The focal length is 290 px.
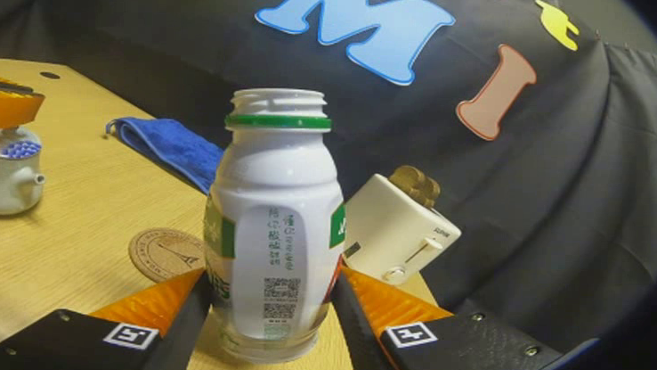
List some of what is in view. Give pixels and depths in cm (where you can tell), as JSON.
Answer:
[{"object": "folded blue towel", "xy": [172, 148], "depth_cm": 38.4}, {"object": "round brown coaster", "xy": [167, 252]}, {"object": "white water bottle", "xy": [274, 215]}, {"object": "white toaster", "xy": [394, 229], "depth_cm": 40.2}]

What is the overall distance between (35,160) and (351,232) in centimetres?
43.6

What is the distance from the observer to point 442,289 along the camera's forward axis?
2.141 ft

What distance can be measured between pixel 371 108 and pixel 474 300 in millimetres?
580

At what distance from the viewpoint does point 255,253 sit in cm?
10.0

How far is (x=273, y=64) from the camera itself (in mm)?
547

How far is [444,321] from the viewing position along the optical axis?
8.7 centimetres

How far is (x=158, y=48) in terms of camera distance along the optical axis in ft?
1.769

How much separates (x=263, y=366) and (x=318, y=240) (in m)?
0.139

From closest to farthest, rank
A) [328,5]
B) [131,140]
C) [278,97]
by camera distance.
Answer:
[278,97]
[131,140]
[328,5]

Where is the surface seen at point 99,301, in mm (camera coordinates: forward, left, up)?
(127, 136, -85)

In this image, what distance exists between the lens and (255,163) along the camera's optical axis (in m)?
0.097

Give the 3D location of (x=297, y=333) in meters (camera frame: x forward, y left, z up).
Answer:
(0.118, 0.010, -0.077)

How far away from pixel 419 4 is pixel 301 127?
0.624 m

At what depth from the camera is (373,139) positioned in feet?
1.909

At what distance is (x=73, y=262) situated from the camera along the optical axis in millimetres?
138

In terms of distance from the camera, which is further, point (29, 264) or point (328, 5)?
point (328, 5)

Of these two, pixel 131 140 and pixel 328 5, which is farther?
pixel 328 5
